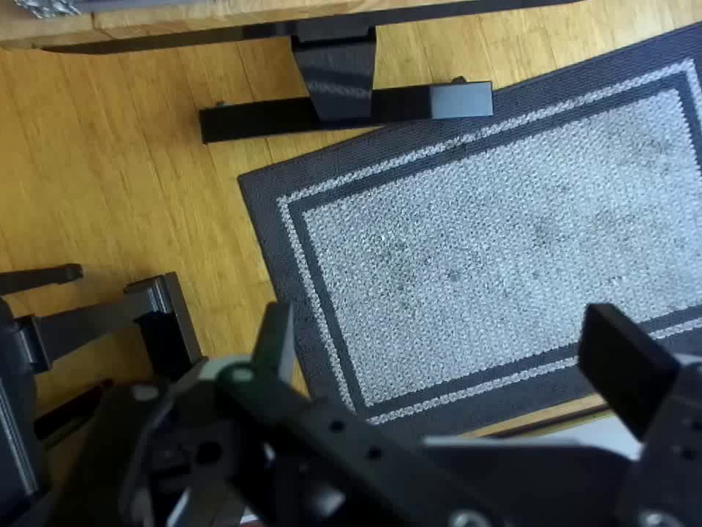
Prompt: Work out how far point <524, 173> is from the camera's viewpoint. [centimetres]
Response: It's roughly 123.3 centimetres from the lens.

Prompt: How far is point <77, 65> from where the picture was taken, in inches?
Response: About 48.3 inches.

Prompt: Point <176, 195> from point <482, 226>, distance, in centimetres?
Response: That's roughly 71.5 centimetres.

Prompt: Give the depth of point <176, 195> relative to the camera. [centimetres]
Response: Estimated at 124.8 centimetres.

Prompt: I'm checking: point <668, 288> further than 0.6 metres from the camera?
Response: Yes.

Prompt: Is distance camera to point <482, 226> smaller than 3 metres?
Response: Yes.

